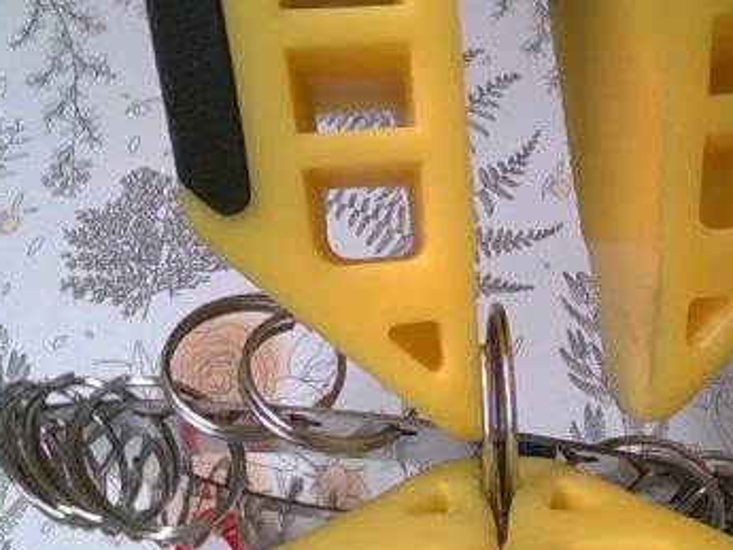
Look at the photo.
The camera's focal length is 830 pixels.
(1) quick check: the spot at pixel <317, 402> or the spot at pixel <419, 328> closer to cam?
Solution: The spot at pixel <419, 328>
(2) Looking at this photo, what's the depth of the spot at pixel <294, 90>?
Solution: 7.5 centimeters
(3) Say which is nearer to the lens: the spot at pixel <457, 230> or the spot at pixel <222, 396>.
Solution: The spot at pixel <457, 230>
